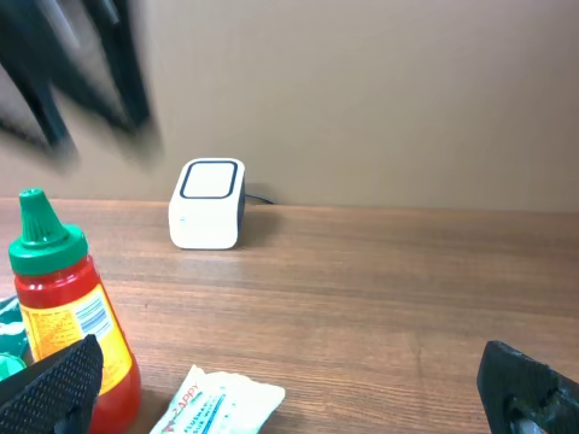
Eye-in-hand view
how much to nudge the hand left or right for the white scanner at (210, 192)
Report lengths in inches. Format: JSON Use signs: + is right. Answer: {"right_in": -4.3}
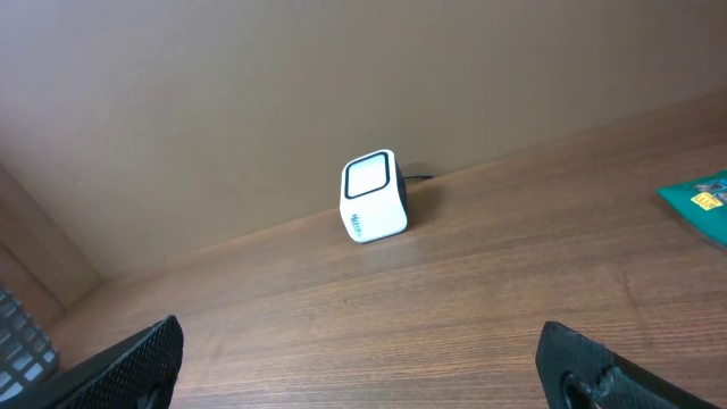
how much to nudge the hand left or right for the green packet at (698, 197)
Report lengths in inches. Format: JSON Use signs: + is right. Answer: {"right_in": 11.6}
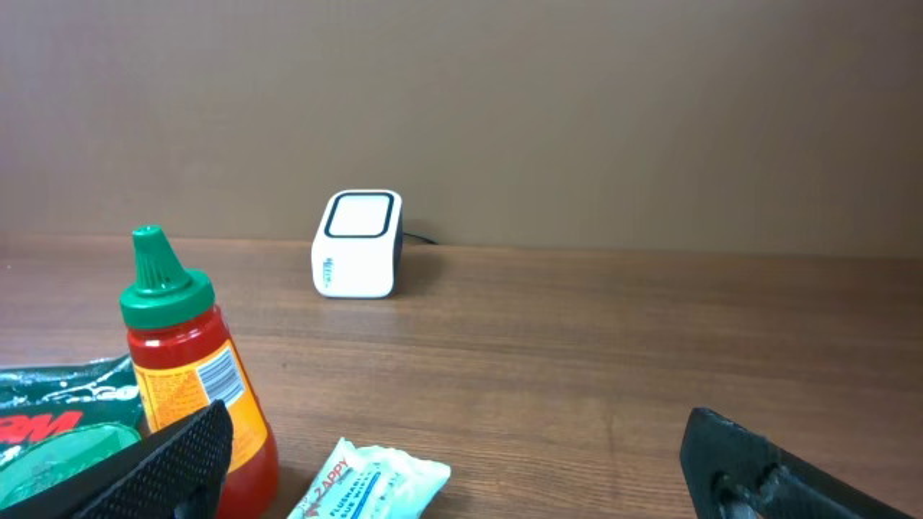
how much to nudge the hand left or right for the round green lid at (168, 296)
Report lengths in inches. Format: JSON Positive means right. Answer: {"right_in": -5.4}
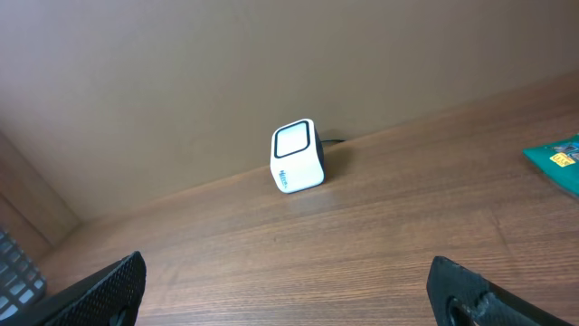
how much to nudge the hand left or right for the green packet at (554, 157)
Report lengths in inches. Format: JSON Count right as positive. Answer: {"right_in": 11.6}
